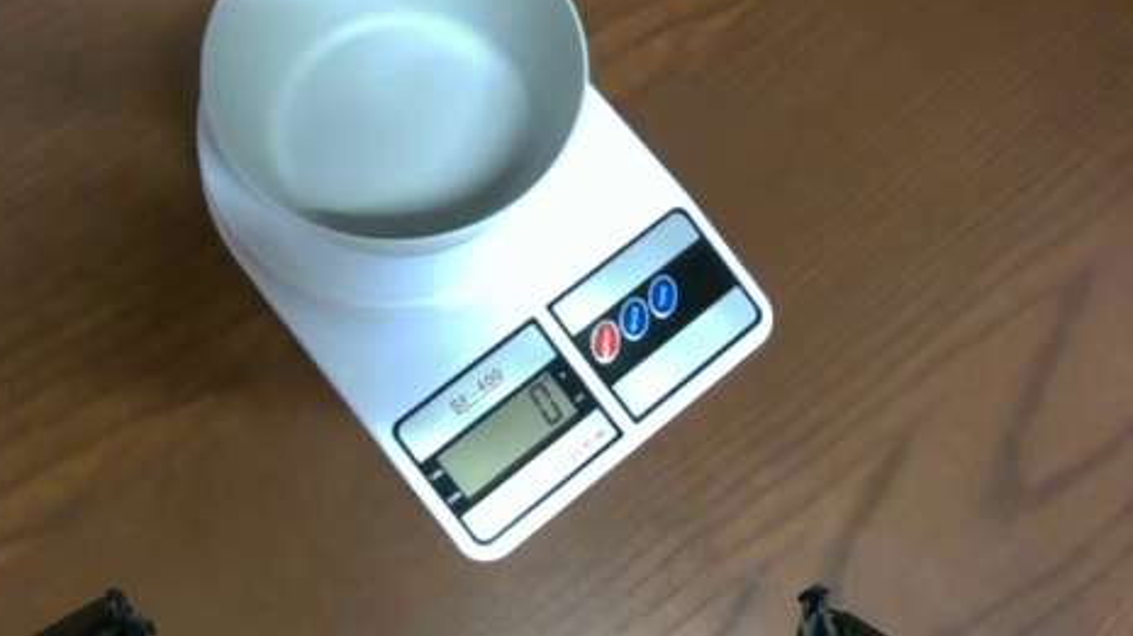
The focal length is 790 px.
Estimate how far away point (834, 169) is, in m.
0.336
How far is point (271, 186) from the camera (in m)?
0.263
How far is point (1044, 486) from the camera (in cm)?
31.3
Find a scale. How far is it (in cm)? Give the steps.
Location: (517, 335)
Endpoints: (287, 323), (593, 89)
Apparent span = sqrt((593 - 287)^2 + (323 - 89)^2) = 385 px
Real span: about 13.4 cm
Distance from the camera = focal length * real span / apparent span = 790 * 13.4 / 385 = 27.5 cm
